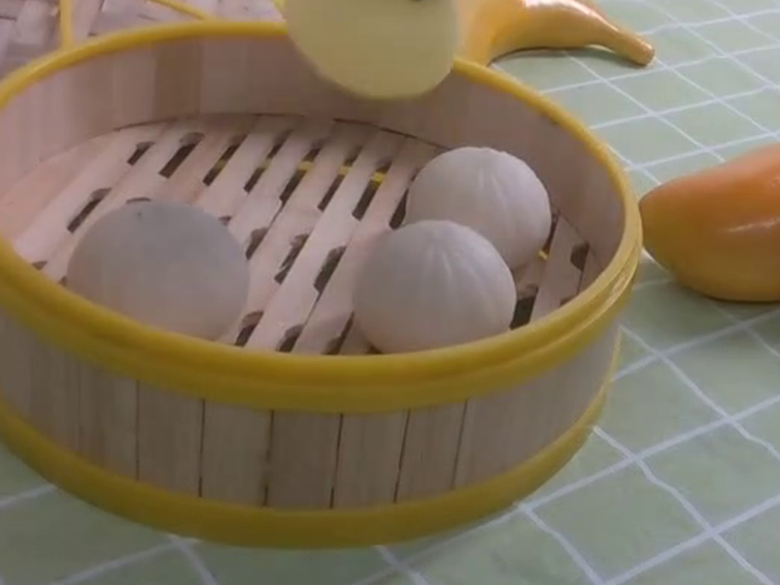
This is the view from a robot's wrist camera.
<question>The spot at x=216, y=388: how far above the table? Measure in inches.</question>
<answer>2.1 inches</answer>
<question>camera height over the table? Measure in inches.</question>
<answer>11.4 inches</answer>
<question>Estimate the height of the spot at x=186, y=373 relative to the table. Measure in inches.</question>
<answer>2.2 inches</answer>
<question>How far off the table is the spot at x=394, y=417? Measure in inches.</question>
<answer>1.8 inches</answer>
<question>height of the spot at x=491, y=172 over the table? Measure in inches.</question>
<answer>2.5 inches</answer>
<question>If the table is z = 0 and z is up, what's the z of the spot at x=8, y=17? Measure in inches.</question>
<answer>1.3 inches</answer>
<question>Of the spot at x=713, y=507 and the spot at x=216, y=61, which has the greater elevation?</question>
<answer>The spot at x=216, y=61</answer>
